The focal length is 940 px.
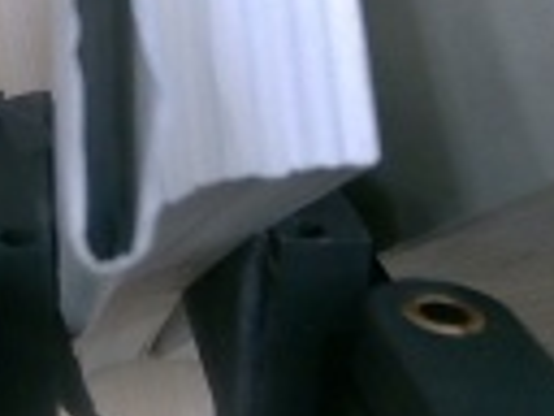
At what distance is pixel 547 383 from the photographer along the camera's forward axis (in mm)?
72

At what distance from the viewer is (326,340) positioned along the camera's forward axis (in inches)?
3.26

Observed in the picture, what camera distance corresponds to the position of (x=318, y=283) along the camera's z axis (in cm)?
8.0

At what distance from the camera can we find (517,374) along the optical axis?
0.073 metres

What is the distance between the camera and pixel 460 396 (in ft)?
0.229

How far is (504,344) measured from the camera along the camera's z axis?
0.250 feet

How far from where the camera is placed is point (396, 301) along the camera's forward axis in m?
0.080
